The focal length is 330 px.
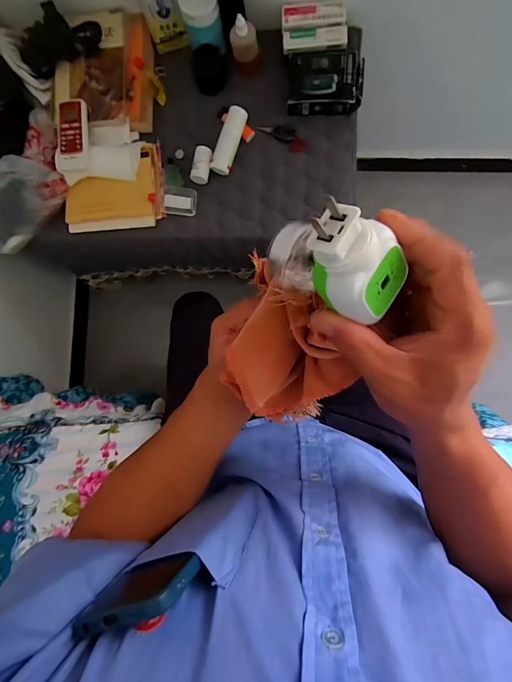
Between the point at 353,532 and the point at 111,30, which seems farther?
the point at 111,30

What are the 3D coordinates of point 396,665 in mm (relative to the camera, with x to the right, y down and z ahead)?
(74, 170, 175)

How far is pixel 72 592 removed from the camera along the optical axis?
0.229m

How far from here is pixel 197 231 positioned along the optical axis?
0.650 meters

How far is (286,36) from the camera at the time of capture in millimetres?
617

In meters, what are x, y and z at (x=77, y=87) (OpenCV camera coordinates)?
(-0.343, -0.487, 0.643)

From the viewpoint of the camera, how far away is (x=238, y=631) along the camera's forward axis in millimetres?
188

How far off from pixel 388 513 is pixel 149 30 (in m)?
0.886

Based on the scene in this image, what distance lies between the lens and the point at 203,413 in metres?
0.335

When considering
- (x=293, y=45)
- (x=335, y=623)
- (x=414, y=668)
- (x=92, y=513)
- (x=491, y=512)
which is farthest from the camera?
(x=293, y=45)

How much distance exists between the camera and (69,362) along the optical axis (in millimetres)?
1160

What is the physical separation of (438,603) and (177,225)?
66.4 centimetres

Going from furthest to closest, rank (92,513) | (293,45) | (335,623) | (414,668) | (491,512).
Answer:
(293,45) → (92,513) → (491,512) → (335,623) → (414,668)

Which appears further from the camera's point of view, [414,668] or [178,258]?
[178,258]

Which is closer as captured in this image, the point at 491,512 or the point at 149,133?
the point at 491,512

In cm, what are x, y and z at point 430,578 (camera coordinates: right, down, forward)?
(12.5, 16.9, 23.9)

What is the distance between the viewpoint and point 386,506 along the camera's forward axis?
1.084 feet

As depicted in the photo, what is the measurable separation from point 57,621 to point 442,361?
288mm

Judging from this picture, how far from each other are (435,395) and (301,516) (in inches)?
5.83

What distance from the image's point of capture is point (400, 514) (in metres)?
0.330

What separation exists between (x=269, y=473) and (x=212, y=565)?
0.394 ft

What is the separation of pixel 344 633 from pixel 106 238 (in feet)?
2.436

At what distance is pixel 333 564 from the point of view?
0.237 meters
